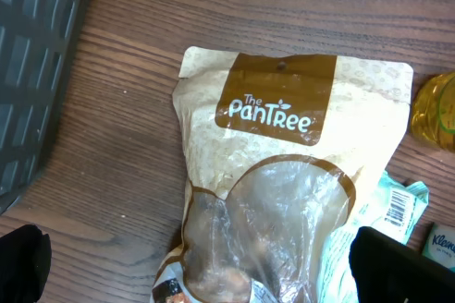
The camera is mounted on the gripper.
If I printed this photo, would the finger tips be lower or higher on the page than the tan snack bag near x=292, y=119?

lower

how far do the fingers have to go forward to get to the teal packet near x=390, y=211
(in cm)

10.0

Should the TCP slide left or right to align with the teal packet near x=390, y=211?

right

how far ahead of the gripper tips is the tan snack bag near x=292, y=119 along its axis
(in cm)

11.0

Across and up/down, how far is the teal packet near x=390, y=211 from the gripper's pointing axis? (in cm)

14.6 right, 7.1 down

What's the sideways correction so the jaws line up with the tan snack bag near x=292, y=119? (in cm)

6.7 right

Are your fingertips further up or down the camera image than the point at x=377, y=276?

up

